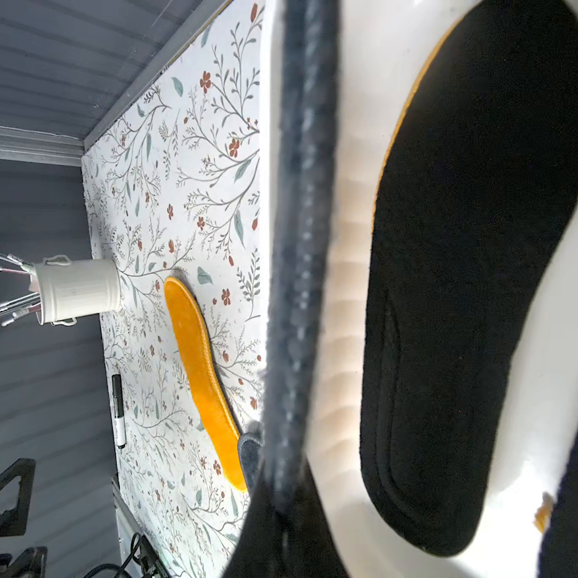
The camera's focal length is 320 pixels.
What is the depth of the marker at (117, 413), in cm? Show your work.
Actual size ≈ 14.4 cm
Edge pixels: (115, 373), (120, 447)
Apparent size = √((120 - 115)² + (447 - 373)²) = 74 px
Distance = focal length × actual size / apparent size = 320 × 14.4 / 74 = 62.3 cm
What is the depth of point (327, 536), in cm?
6.4
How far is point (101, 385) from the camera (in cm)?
77.6
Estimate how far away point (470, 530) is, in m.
0.15
